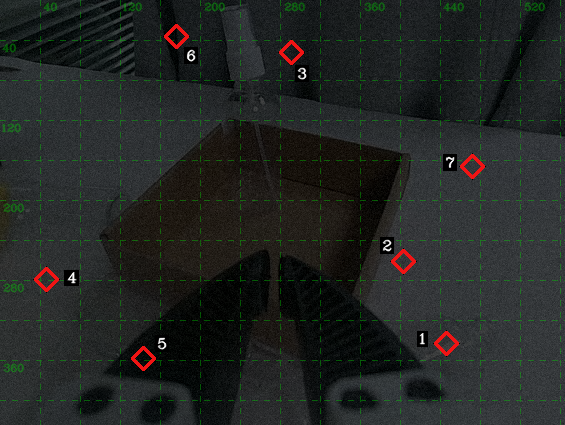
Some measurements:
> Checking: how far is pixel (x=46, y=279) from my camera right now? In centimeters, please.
about 27.2 cm
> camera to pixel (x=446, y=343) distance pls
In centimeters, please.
about 22.9 cm
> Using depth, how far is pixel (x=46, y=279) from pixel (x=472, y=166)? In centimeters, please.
about 34.9 cm
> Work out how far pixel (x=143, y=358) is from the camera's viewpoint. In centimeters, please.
about 9.0 cm
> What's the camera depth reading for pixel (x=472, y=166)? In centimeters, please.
about 35.3 cm
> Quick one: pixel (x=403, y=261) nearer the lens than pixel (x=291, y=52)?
yes
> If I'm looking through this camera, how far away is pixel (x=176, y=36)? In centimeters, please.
about 50.6 cm
